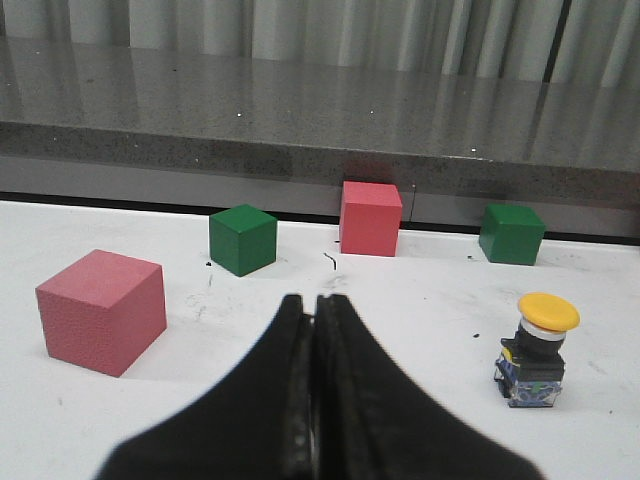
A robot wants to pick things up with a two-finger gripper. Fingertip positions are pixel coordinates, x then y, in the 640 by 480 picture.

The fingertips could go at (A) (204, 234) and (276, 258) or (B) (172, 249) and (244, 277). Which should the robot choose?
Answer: A

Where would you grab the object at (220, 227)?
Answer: [[200, 252], [285, 242]]

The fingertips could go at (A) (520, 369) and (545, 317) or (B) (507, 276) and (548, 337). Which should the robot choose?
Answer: A

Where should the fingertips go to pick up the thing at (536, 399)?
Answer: [[496, 340], [578, 344]]

